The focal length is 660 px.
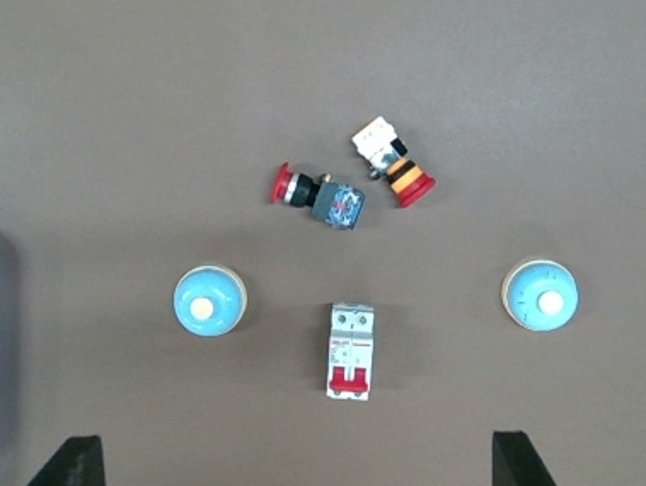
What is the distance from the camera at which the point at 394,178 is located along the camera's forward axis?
0.564 meters

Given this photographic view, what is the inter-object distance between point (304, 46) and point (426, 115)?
124 millimetres

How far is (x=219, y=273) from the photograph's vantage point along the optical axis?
22.83 inches

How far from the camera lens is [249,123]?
0.587m

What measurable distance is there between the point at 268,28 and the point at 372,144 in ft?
0.457

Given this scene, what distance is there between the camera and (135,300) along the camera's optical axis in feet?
2.018

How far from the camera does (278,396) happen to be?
62.1 centimetres

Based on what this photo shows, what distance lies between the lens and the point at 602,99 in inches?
22.35

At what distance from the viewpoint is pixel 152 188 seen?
23.60 inches

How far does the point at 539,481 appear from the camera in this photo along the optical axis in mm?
125

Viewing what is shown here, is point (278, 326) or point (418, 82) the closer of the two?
point (418, 82)

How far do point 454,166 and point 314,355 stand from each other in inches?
8.42

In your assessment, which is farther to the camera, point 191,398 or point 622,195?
point 191,398

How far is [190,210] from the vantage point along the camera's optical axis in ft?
1.970

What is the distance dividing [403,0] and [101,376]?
17.28 inches

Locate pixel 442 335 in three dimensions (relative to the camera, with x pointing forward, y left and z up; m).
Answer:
(0.605, -0.109, -0.083)

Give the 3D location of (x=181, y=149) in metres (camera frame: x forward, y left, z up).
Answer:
(0.593, 0.127, 0.085)

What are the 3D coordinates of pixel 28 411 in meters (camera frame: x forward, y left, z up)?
(0.635, 0.277, -0.158)

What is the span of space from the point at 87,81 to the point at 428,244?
0.340 metres

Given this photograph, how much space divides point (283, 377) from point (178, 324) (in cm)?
10.9
